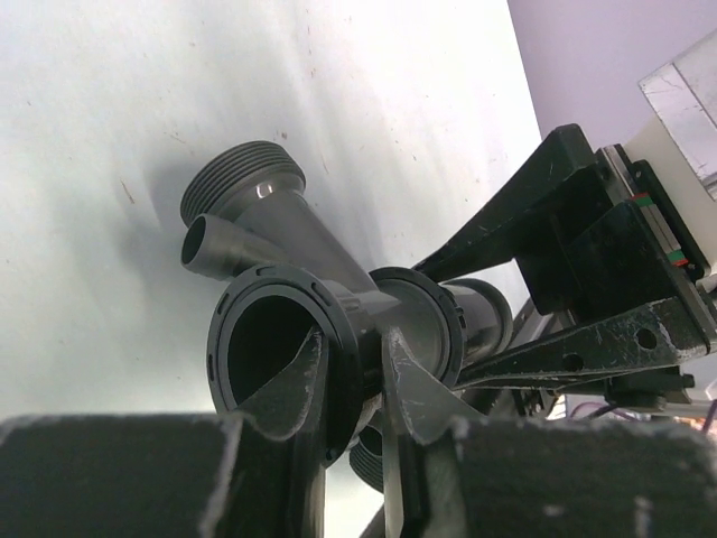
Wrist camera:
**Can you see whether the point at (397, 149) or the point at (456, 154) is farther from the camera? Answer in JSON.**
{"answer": "point at (456, 154)"}

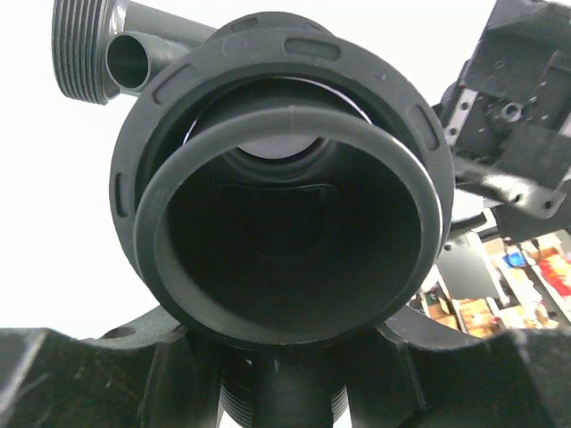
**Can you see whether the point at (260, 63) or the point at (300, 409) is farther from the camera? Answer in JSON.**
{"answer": "point at (300, 409)"}

